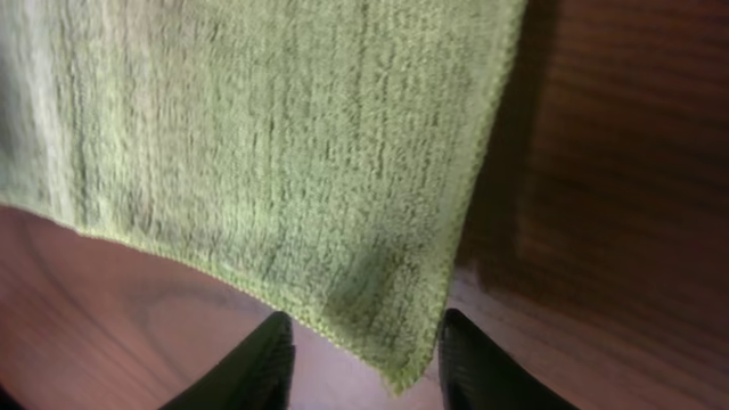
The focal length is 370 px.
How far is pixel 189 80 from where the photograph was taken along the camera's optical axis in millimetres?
129

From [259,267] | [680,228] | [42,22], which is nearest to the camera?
[680,228]

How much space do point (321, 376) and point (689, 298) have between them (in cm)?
11.6

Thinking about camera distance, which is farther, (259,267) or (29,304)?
(29,304)

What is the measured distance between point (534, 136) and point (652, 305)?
0.167 feet

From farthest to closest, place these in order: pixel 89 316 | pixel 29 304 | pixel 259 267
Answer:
pixel 29 304 > pixel 89 316 > pixel 259 267

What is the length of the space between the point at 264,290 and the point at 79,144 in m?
0.111

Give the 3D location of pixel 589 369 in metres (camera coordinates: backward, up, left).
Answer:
(-0.100, -0.045, -0.062)

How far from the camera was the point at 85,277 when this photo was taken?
19.2cm

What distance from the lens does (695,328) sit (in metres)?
0.088

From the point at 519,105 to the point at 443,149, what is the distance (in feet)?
0.070

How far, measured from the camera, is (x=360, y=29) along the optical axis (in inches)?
3.91

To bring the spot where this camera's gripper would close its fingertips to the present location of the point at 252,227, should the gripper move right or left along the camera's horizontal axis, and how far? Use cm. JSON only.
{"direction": "left", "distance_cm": 3.8}

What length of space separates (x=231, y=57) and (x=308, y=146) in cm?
3.9

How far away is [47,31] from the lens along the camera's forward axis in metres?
0.154

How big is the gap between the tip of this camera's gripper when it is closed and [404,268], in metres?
0.023

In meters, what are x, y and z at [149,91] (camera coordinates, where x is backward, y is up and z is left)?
(-0.139, 0.042, 0.080)

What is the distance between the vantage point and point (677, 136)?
0.264 ft

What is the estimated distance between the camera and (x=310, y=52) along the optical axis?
106mm

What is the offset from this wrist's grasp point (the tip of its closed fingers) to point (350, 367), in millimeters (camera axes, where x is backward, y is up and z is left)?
(-39, -25, 4)

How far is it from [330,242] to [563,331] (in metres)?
0.071

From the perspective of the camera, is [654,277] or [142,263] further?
[142,263]

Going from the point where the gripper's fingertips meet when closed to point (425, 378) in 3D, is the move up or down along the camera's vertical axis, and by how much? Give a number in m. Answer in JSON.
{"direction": "down", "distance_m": 0.023}

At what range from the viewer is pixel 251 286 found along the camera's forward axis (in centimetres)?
13.1

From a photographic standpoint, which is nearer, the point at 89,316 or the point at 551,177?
the point at 551,177

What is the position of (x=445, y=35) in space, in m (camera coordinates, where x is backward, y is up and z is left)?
(-0.091, 0.041, -0.021)

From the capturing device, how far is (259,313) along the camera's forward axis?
0.479 ft
